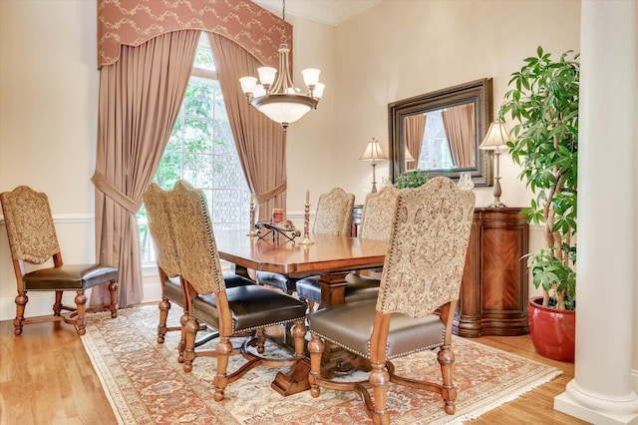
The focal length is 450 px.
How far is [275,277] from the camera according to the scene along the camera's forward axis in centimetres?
343

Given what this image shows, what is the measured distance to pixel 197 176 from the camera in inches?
194

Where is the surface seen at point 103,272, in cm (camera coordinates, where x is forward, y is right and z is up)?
(362, -175, -49)

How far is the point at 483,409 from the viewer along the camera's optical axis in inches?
86.2

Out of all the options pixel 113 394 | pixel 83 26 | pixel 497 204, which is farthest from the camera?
pixel 83 26

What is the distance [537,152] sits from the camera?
2926 mm

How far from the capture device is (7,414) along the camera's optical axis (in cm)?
212

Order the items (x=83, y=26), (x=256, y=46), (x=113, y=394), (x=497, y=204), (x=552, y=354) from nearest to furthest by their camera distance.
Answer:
(x=113, y=394), (x=552, y=354), (x=497, y=204), (x=83, y=26), (x=256, y=46)

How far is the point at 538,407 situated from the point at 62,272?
3.35m

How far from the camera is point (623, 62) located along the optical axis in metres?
2.07

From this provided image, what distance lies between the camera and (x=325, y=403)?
2.22 m

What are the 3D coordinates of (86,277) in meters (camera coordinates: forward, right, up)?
(3.41, -1.77, -0.50)

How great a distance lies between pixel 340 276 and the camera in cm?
246

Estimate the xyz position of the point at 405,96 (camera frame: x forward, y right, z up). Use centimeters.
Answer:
(474, 91, 123)

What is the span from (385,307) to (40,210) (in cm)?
326

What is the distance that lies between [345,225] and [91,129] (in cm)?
258

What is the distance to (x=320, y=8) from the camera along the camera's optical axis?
5.56 metres

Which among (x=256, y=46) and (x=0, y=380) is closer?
(x=0, y=380)

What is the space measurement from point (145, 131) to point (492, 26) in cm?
334

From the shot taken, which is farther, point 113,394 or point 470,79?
point 470,79

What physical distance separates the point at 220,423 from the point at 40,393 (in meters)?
1.06

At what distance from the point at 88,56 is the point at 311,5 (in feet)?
8.79

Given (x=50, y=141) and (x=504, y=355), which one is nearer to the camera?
(x=504, y=355)
